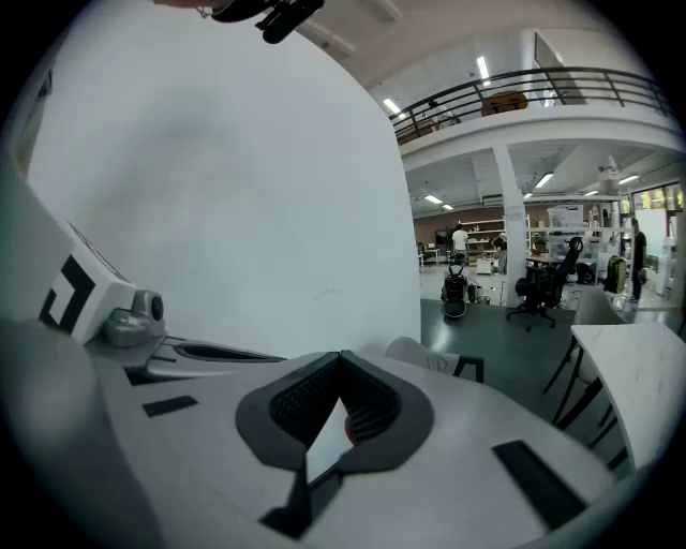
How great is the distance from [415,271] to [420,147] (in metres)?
2.706

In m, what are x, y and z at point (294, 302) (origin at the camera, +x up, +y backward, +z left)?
(-0.090, -0.456, 0.143)

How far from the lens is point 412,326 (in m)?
1.016

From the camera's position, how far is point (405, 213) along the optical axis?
949 mm

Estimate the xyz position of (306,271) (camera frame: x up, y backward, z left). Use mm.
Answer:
(1, -482, 113)

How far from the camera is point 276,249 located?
0.417 meters

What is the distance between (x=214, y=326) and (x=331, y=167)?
625mm

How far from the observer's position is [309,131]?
1.533 feet

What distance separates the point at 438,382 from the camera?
2.43 inches

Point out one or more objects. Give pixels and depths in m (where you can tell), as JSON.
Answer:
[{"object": "table", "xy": [634, 370]}, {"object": "chair", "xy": [424, 357], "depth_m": 0.623}]

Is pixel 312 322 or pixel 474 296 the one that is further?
pixel 474 296

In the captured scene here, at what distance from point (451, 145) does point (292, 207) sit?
3139 millimetres

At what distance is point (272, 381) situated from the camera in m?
0.066

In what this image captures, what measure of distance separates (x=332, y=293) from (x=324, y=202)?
31.5 cm

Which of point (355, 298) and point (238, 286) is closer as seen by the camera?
point (238, 286)

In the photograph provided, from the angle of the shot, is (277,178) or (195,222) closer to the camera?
(195,222)

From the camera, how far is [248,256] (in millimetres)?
366

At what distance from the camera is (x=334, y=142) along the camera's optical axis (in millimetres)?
553
